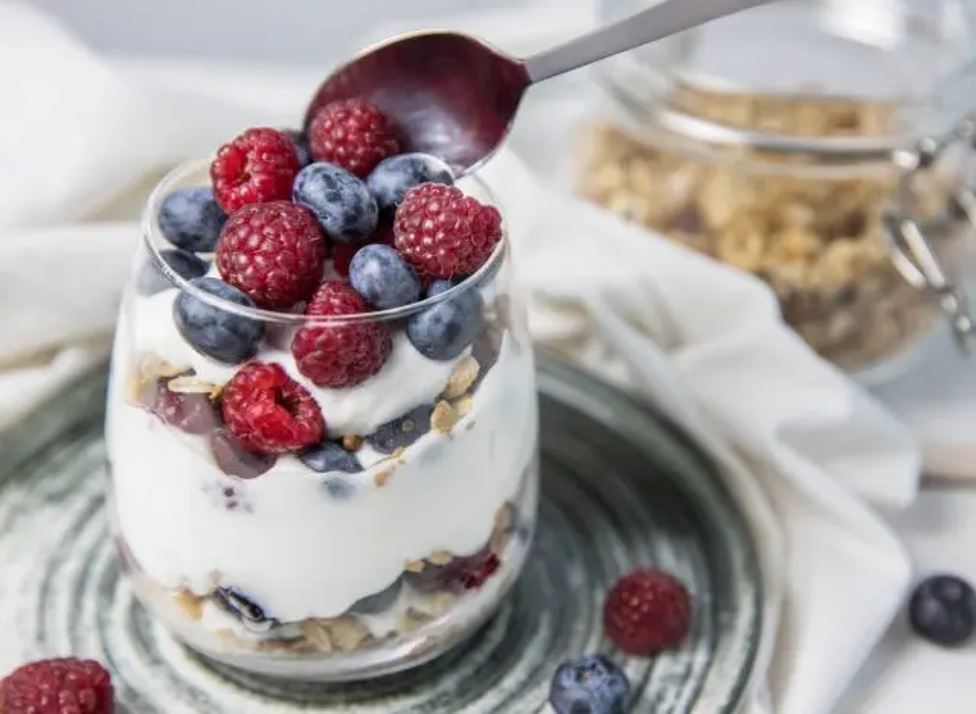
**how wide would u say the raspberry at pixel column 272, row 254 is
Round it. Answer in a sentence.**
The true width of the raspberry at pixel column 272, row 254 is 2cm.

**How wide is the glass jar at pixel column 336, row 499 where the fingers would close on it? Round it. Answer in a sentence.**
Width-wise, the glass jar at pixel column 336, row 499 comes in at 8cm.

**Does the blueberry at pixel column 217, row 324 fit in 4cm of space side to side?**
yes

